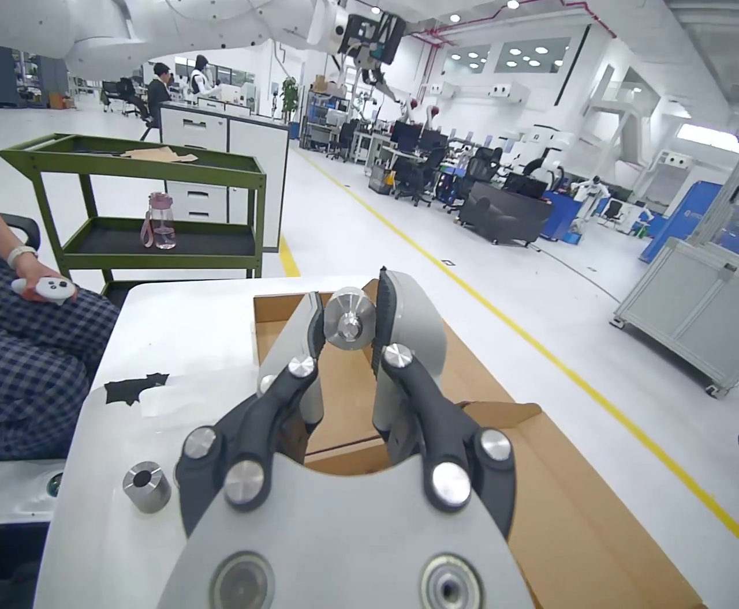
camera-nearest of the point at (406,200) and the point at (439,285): the point at (439,285)
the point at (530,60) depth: 16.8 ft
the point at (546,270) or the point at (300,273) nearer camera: the point at (300,273)
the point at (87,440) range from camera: 0.9 ft
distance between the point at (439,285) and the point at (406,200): 9.3 ft
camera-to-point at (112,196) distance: 7.7 ft
